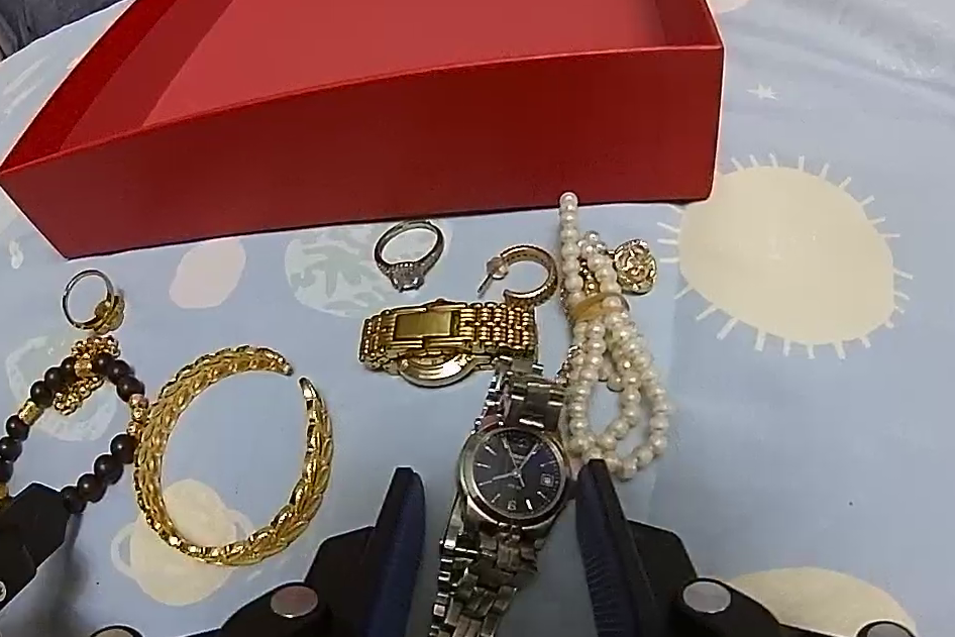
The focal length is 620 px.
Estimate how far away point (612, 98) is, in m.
0.14
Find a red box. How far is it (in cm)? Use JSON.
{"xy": [470, 32], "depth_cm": 23.7}
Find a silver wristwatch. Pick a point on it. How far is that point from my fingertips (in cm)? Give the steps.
Where the fingertips would meet: pixel (501, 493), depth ≈ 12.9 cm
Silver wristwatch: pixel (509, 465), depth ≈ 12.5 cm
Ahead = object depth - fingertip depth = 12.5 - 12.9 = -0.4 cm
Right of the fingertips ≈ 0.2 cm
Down from the fingertips ≈ -0.7 cm
Straight-line distance = sqrt(ahead^2 + right^2 + down^2) = sqrt((-0.4)^2 + 0.2^2 + (-0.7)^2) = 0.8 cm
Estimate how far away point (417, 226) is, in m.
0.18
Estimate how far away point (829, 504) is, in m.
0.11
